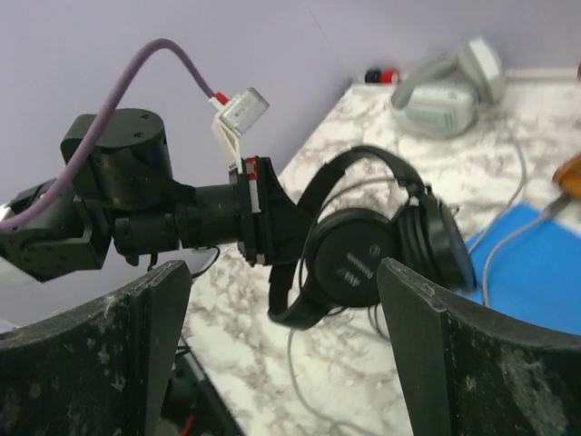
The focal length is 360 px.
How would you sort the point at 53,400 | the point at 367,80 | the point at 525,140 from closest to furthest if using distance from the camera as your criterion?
the point at 53,400 → the point at 525,140 → the point at 367,80

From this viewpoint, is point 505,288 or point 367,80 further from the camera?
point 367,80

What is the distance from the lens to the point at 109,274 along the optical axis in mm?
754

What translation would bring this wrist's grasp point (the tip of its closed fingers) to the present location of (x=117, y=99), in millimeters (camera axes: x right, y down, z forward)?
(-115, -102, 93)

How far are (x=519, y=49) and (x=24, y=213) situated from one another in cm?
71.4

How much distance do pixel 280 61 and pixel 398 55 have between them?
26.6 centimetres

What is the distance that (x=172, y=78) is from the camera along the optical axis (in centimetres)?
70.8

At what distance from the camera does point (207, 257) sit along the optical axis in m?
0.851

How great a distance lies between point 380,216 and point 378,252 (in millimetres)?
24

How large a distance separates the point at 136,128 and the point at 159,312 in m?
0.189

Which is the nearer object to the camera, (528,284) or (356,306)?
(356,306)

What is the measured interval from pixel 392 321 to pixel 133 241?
0.802ft

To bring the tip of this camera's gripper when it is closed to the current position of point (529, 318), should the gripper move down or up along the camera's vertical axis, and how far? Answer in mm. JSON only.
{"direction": "down", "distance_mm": 86}

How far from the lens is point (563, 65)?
0.555 m

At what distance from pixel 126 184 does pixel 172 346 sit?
7.00 inches

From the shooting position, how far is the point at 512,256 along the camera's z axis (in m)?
0.431

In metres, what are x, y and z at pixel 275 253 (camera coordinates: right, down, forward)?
(-0.017, 0.031, 0.332)

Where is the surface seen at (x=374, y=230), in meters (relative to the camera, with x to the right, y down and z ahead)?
(0.052, 0.006, 0.229)

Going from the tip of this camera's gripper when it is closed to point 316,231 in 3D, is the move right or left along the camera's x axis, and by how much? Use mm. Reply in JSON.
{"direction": "right", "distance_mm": 21}

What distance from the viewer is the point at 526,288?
40.0 cm

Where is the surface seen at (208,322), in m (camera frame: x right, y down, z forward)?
(-0.167, 0.201, 0.697)

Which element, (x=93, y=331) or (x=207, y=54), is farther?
(x=207, y=54)

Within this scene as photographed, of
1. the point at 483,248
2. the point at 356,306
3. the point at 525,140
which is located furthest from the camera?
the point at 525,140

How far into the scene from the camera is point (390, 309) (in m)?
0.126

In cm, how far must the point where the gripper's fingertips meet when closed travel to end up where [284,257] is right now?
18.9

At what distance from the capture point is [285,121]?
0.881 meters

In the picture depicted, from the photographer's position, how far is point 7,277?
11.87 inches
